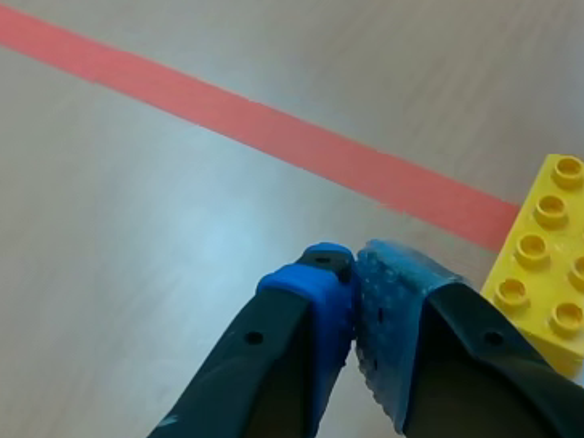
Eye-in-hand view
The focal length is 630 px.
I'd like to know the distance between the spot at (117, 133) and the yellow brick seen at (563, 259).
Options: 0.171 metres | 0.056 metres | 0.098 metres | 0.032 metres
0.171 metres
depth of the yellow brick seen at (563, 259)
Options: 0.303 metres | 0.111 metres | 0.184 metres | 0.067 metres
0.184 metres
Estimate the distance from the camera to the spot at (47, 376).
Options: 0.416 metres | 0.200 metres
0.200 metres
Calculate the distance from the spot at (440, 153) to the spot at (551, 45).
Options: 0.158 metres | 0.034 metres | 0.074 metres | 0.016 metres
0.074 metres
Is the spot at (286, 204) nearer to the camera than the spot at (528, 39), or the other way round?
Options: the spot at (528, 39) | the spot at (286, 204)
the spot at (286, 204)
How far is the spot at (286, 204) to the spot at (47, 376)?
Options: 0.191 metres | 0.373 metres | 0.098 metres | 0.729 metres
0.098 metres
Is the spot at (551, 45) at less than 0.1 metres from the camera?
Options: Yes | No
No
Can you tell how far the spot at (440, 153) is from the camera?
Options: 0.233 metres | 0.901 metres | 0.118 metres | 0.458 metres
0.233 metres
